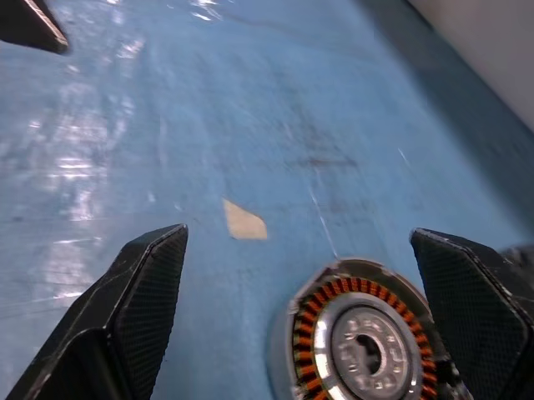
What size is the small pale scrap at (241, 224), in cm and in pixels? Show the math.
Actual span ~ 2.8 cm
Opposite edges: (226, 216), (266, 238)
Span in the image = sqrt((266 - 226)**2 + (238 - 216)**2) = 46 px
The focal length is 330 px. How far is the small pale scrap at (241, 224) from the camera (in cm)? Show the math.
Distance from the camera = focal length * actual span / span in the image = 330 * 2.8 / 46 = 20.1 cm
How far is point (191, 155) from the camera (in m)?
0.220
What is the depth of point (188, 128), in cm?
23.2
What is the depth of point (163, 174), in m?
0.203
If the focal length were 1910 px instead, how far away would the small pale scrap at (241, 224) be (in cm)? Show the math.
Distance from the camera = focal length * actual span / span in the image = 1910 * 2.8 / 46 = 116.3 cm
